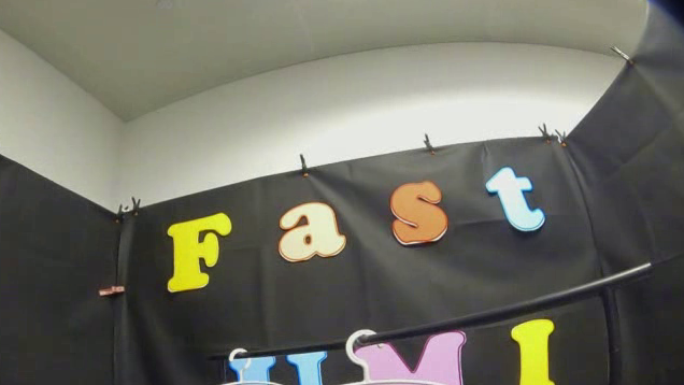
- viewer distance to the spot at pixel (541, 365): 855 millimetres
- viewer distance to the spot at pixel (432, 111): 1786 millimetres
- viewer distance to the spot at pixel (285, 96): 2000 millimetres
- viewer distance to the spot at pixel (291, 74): 2123 millimetres
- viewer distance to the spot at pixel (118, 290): 1051 millimetres
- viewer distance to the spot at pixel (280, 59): 2121 millimetres
